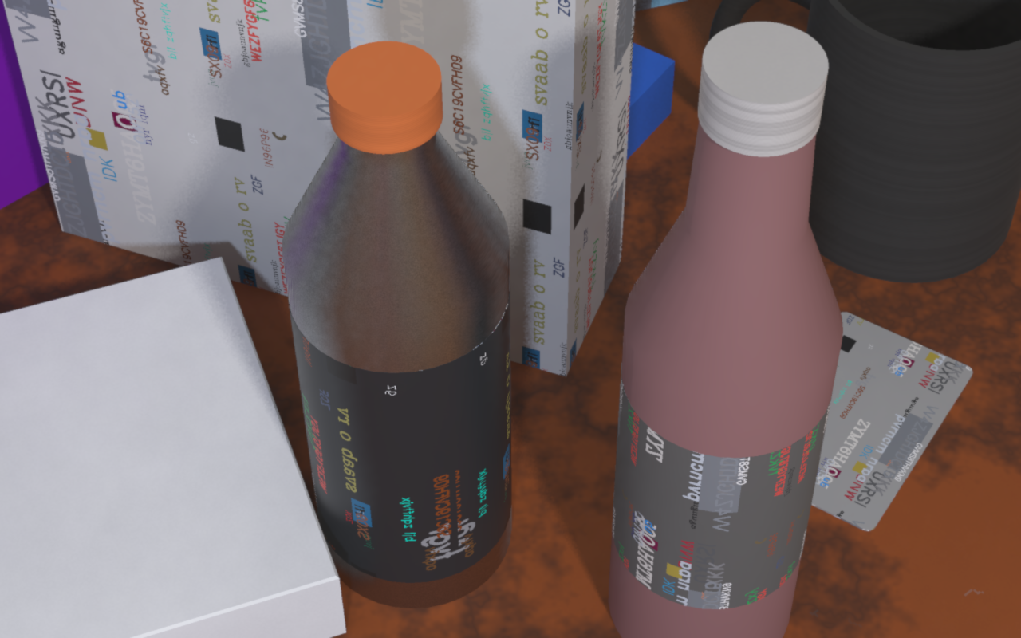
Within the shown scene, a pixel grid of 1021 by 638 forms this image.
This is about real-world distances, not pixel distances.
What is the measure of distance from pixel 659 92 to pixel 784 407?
0.920 ft

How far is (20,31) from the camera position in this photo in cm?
66.6

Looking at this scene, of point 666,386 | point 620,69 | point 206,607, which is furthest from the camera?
point 620,69

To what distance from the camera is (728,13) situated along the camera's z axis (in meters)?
0.708

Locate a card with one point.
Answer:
(881, 419)

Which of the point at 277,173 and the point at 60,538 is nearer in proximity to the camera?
the point at 60,538

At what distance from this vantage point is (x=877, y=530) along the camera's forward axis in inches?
25.48

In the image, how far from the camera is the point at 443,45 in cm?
59.6

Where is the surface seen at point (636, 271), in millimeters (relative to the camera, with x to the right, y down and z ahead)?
(48, -18, 728)

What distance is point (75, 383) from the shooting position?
65.0 centimetres

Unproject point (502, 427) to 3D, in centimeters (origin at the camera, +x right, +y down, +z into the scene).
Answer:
(-0.3, 3.3, 58.8)

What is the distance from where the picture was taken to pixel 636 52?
2.526ft

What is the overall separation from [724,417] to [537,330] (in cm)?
17.7

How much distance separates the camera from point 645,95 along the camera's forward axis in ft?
2.481

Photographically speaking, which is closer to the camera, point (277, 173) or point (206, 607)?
point (206, 607)

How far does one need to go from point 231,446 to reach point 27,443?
0.068 meters

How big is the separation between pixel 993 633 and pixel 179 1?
1.102 feet

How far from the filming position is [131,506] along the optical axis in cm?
61.5
